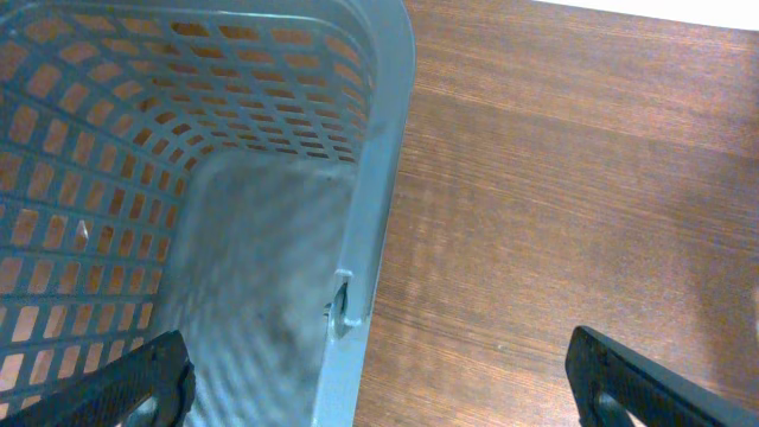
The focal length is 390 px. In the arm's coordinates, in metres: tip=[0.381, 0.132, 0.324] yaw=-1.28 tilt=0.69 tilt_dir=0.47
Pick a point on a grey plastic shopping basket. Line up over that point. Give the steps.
Grey plastic shopping basket: at (204, 114)
Spot straight below the gripper: (424, 313)
Error right in the image ~ -0.196 m
Error up in the image ~ 0.180 m
Image right, in the arm's axes = (cos(yaw), sin(yaw)) = (cos(-1.28), sin(-1.28)) = (0.287, -0.958)
Image up, in the arm's axes = (-sin(yaw), cos(yaw)) = (0.958, 0.287)
Move = error right * image right + error up * image up = -0.196 * (0.287, -0.958) + 0.180 * (0.958, 0.287) = (0.116, 0.239) m
Goal = tip + move = (0.381, 0.132) + (0.116, 0.239) = (0.497, 0.371) m
Distance to move = sqrt(0.116**2 + 0.239**2) = 0.266 m
Already lined up (within 0.02 m)? 0.266 >= 0.02, so no
